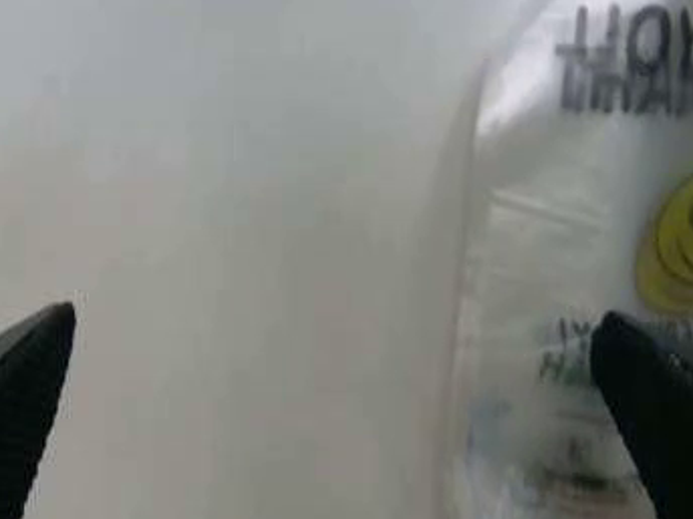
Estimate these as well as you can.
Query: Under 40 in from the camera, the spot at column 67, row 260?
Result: yes
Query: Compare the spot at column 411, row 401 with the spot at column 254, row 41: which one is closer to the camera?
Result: spot at column 254, row 41
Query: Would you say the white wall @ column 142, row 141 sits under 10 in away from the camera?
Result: no
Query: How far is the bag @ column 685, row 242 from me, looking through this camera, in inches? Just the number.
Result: 18.2
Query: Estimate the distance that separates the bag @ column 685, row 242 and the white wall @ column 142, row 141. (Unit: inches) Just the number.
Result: 14.8
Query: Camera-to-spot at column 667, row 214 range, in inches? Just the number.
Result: 17.8
